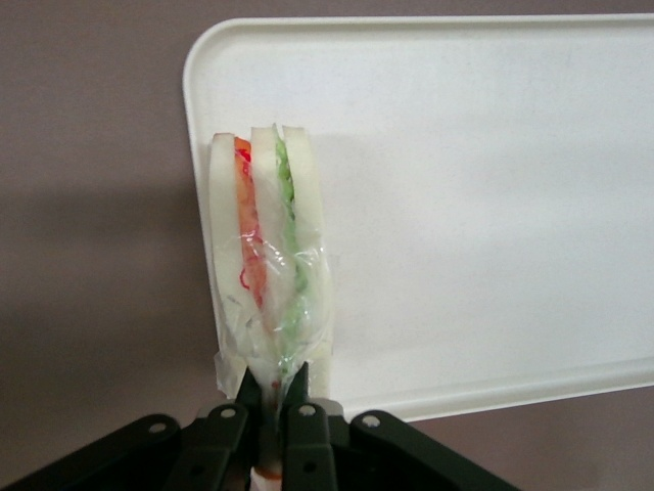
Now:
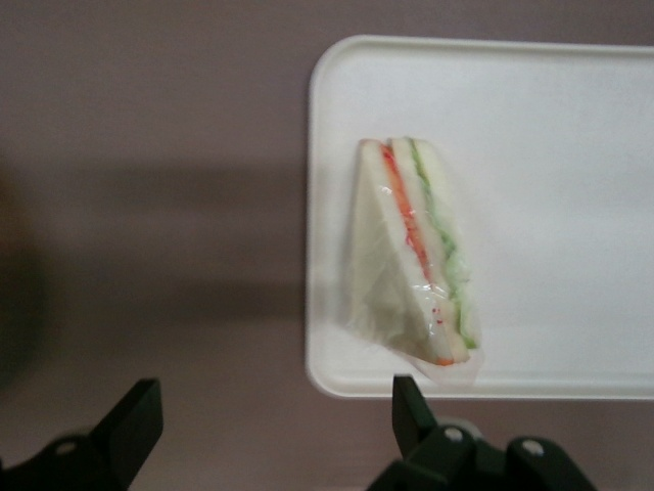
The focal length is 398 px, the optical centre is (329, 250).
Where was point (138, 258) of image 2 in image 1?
out of view
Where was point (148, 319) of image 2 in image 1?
[25, 383]
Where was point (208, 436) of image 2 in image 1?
out of view
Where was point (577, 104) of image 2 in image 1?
[492, 83]
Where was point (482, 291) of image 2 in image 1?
[418, 299]
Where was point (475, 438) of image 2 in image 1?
on the gripper
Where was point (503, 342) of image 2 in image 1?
[449, 352]
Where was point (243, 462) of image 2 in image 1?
out of view
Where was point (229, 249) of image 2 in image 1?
[115, 286]
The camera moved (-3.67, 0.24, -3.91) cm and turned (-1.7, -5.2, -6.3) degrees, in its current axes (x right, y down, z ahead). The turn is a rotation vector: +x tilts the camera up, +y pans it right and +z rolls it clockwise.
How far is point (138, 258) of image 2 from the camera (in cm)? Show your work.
Match in image 1: out of view, so can't triangulate
Depth by eye: about 29.6 cm
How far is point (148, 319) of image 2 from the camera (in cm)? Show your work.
Match in image 1: (25, 383)
Lens distortion: small
With the camera's turn undone = (25, 383) rotated by (1.7, 5.2, 6.3) degrees = (70, 332)
Disparity in x = 70 - 148 = -78 px
Pixels from centre = 70 - 329 = -259 px
Depth = (focal length * move right - pixels from centre * move ahead) / disparity = (398 * (-3.67) - (-259) * (-3.91)) / (-78) = (-1460.66 - 1012.69) / (-78) = -2473.35 / (-78) = 31.7 cm
